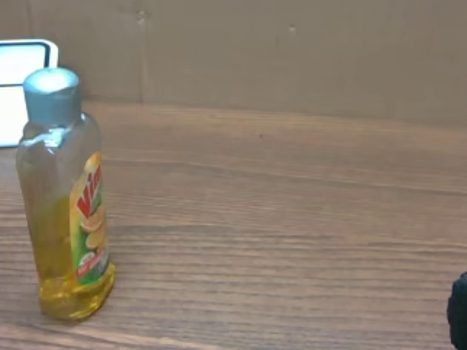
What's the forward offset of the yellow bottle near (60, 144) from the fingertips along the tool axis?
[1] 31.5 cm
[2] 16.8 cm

2

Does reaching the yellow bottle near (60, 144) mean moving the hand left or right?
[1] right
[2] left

2

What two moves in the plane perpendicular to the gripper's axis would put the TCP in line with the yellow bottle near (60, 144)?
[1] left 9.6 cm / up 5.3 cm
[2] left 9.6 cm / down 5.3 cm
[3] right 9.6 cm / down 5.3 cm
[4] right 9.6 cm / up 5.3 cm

2

